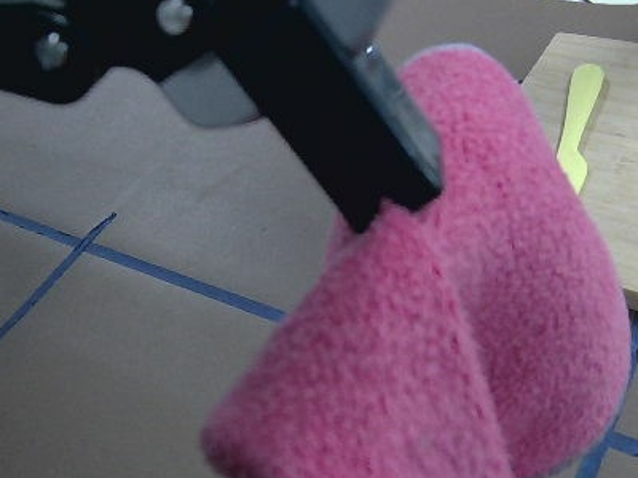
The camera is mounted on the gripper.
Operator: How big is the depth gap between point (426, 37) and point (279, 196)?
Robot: Around 10.8 cm, I think.
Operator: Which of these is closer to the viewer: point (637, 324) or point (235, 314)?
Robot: Point (637, 324) is nearer the lens.
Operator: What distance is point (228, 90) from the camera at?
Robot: The camera is 13.1 cm from point (228, 90).
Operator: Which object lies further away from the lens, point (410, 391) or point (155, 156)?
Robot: Point (155, 156), I'd say.
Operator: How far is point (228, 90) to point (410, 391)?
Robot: Close to 6.3 cm.
